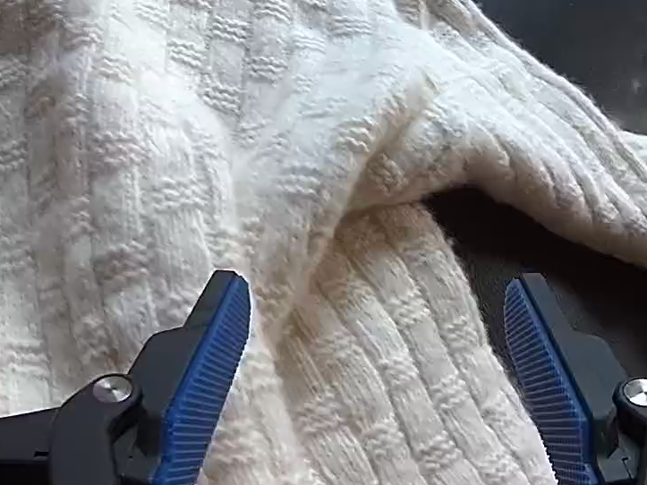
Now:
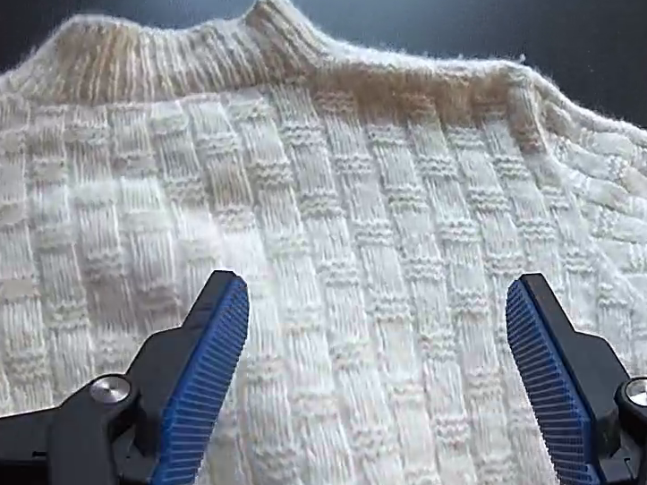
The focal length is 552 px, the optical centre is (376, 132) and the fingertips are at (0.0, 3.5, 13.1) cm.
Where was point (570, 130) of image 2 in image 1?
[462, 25]
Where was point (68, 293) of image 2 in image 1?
out of view
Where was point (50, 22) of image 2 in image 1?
out of view
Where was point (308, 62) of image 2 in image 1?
out of view
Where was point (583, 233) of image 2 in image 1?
[443, 98]
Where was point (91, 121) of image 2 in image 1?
out of view
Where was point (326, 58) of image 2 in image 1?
out of view
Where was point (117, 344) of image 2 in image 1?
[10, 72]
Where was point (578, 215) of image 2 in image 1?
[441, 81]
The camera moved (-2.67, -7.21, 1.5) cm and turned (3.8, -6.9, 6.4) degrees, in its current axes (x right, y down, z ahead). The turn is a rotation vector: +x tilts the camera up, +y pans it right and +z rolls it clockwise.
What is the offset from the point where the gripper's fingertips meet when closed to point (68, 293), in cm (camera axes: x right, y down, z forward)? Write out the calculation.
In image 1: out of view, so can't triangulate
Depth by eye ≈ 18.6 cm
Right of the camera ≈ -12.1 cm
Down from the camera ≈ 6.3 cm
From the fingertips = (right, down, depth) − fingertips = (-12.1, 6.3, 18.6) − (0.0, 3.5, 13.1) = (-12.1, 2.8, 5.5) cm
If I closed now, would that point be between the fingertips? no
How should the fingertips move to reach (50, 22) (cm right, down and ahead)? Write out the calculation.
In image 1: out of view, so can't triangulate
Depth by eye ≈ 28.0 cm
Right of the camera ≈ -19.2 cm
Down from the camera ≈ -6.5 cm
From the fingertips = (right, down, depth) − fingertips = (-19.2, -6.5, 28.0) − (0.0, 3.5, 13.1) = (-19.2, -10.0, 14.9) cm
If I closed now, would that point be between the fingertips? no
